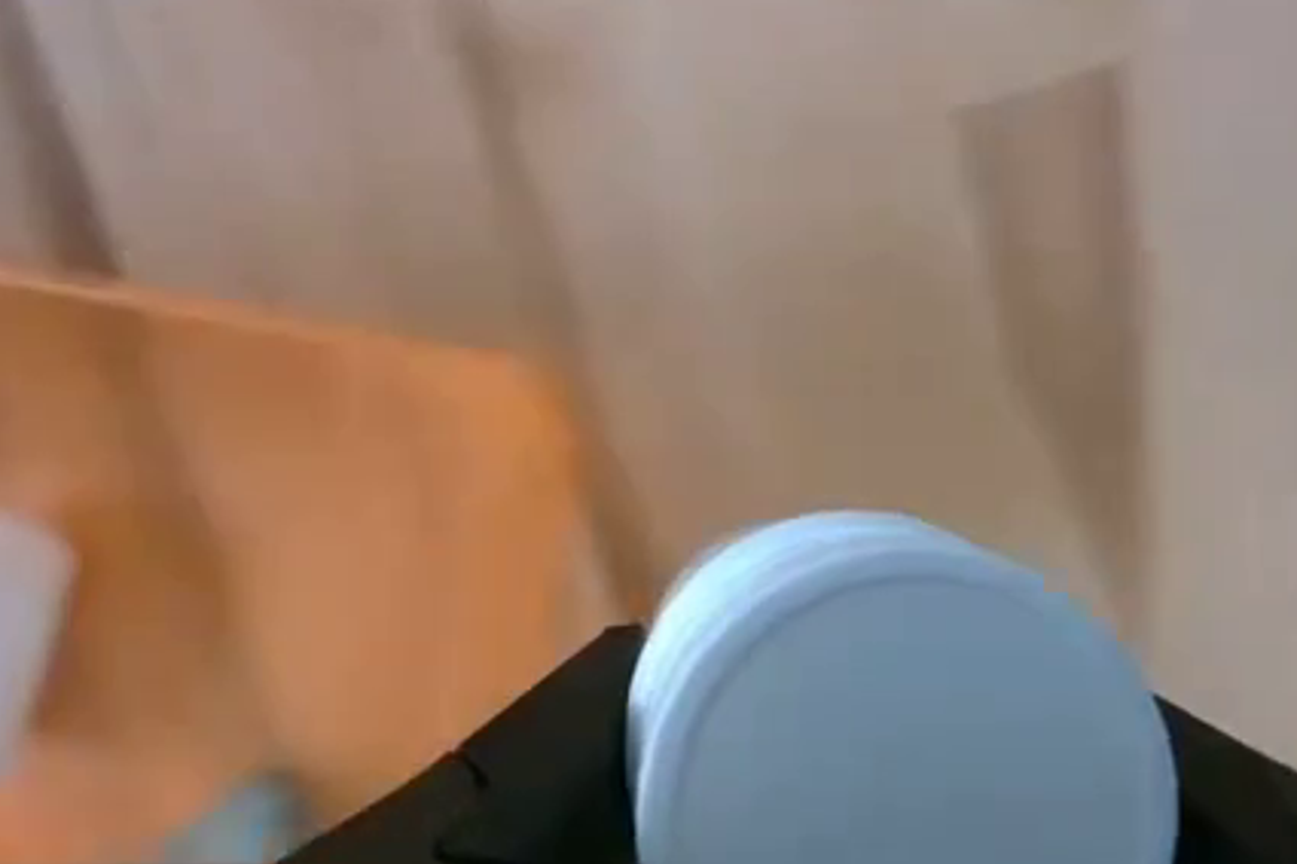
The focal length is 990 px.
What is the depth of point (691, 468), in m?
0.213
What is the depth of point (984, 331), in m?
0.200
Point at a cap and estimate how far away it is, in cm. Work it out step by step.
Location: (904, 780)
Opposite edges: (633, 784), (1173, 784)
Apparent size = 1173 - 633 = 540 px
Real size ≈ 3.8 cm
Distance = focal length × real size / apparent size = 990 × 3.8 / 540 = 7.0 cm
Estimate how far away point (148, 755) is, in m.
0.244
